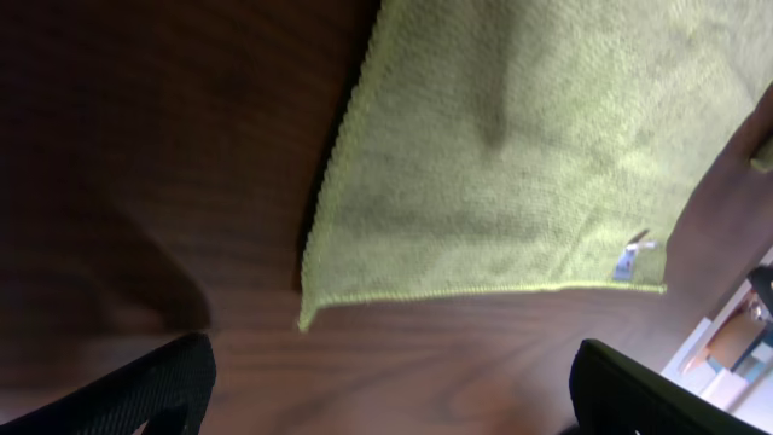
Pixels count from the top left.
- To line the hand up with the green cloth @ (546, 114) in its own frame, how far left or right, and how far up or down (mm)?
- 57 millimetres to the right; 44 millimetres up.
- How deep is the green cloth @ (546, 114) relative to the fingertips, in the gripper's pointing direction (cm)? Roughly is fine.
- 7 centimetres.
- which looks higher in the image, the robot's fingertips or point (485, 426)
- The robot's fingertips.
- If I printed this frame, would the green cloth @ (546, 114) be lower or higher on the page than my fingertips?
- Higher.
